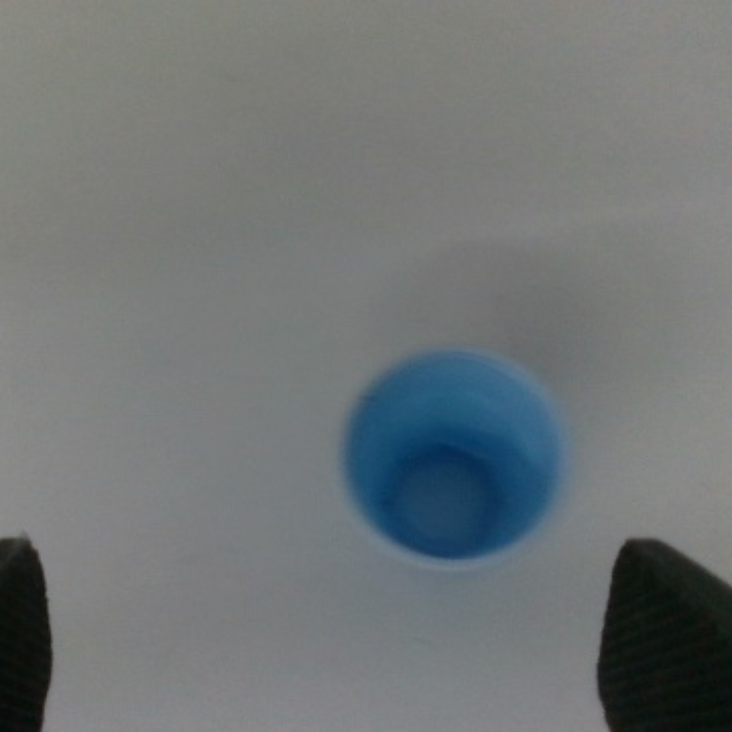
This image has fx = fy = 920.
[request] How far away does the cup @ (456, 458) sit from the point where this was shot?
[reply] I'd say 35.3 centimetres.
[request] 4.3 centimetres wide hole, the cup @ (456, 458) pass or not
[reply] No
